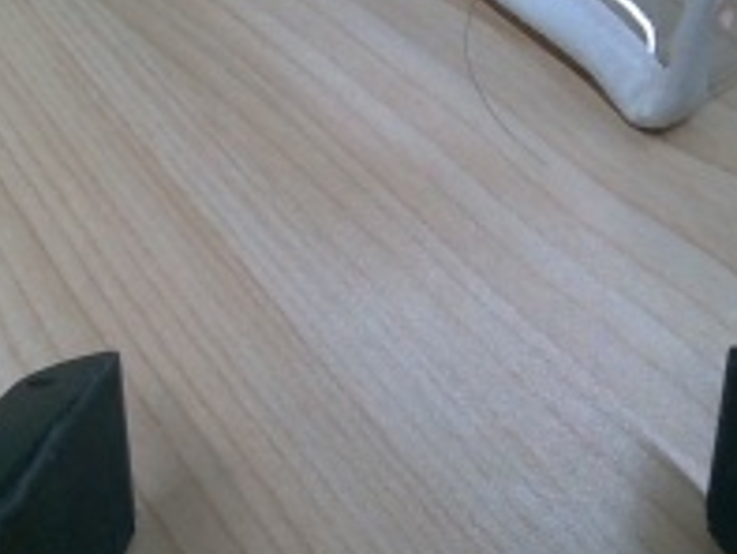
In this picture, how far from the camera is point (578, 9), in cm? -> 14.5 cm
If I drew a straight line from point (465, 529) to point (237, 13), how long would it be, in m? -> 0.103 m
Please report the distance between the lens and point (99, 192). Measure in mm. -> 130 mm
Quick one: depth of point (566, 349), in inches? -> 4.5 in
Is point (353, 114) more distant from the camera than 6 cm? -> Yes
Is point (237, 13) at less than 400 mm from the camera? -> Yes
